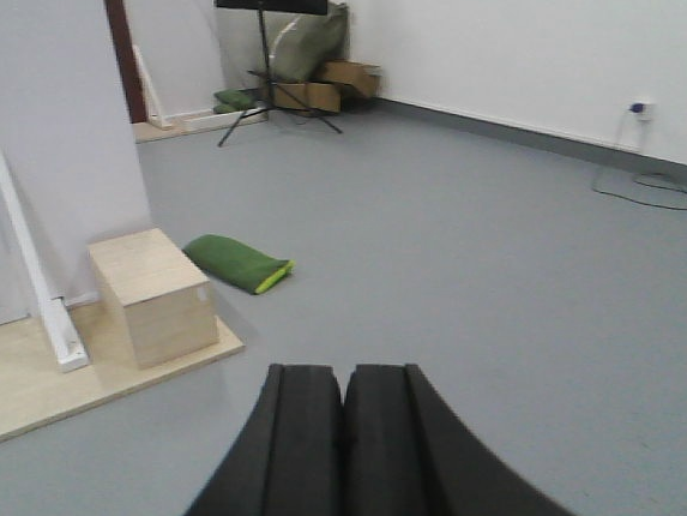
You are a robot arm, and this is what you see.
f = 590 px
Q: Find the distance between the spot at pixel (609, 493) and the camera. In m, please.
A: ~1.25 m
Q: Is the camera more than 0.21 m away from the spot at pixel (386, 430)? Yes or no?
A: no
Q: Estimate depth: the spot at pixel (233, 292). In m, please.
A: ~2.09 m
